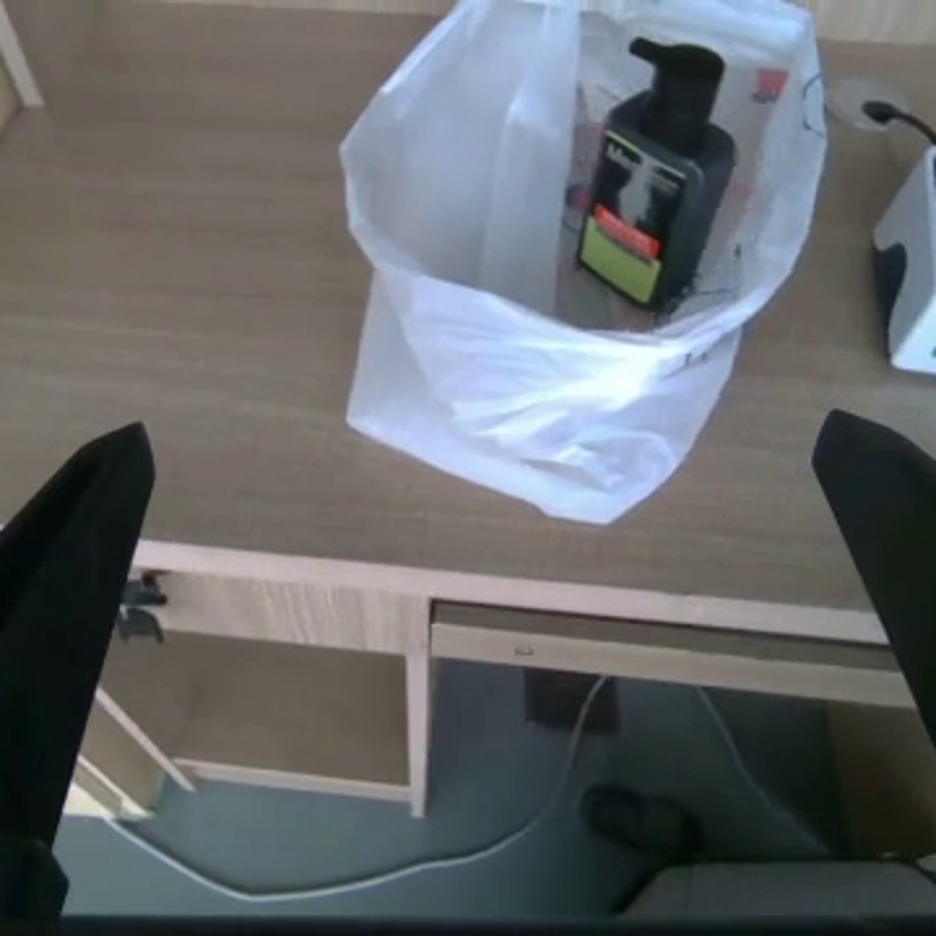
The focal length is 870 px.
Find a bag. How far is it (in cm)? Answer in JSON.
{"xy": [570, 287], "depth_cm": 47.8}
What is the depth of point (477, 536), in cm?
39.5
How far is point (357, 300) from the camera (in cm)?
47.7
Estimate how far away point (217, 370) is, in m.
0.451
